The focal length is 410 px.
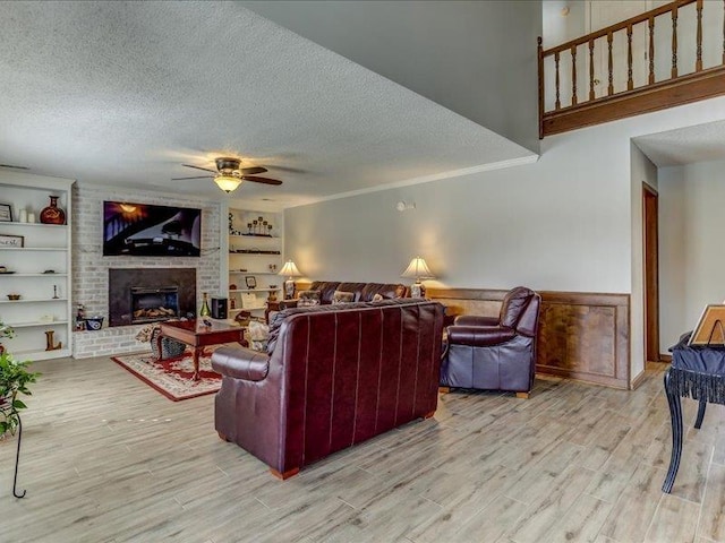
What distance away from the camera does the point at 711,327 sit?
2176 mm

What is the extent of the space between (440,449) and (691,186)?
4.70 meters

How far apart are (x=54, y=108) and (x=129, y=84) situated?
0.89 metres

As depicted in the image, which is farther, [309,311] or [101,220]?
[101,220]

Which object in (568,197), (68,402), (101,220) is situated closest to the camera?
(68,402)

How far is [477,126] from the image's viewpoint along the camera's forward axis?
12.2 feet

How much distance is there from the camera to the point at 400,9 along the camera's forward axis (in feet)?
9.44

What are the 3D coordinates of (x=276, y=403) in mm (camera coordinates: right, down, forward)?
(-486, 751, 2332)

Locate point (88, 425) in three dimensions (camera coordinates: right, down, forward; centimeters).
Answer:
(-213, 120, 319)

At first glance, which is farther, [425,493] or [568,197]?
[568,197]

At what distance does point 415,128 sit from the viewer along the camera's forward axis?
12.2 ft

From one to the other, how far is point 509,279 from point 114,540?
4.41 metres

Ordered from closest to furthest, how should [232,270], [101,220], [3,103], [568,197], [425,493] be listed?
[425,493] < [3,103] < [568,197] < [101,220] < [232,270]

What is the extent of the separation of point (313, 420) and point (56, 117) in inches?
126

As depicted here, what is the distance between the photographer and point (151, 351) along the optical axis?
586 cm

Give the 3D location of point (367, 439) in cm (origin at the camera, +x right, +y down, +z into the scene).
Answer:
(4, 116, 282)

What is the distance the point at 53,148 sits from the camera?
4.22m

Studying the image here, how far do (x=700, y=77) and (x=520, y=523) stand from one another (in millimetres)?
4048

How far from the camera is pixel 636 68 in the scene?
5254 mm

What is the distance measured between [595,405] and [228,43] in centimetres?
395

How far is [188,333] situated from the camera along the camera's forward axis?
4.35m

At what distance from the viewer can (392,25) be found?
280 cm

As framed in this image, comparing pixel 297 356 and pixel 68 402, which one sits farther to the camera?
pixel 68 402
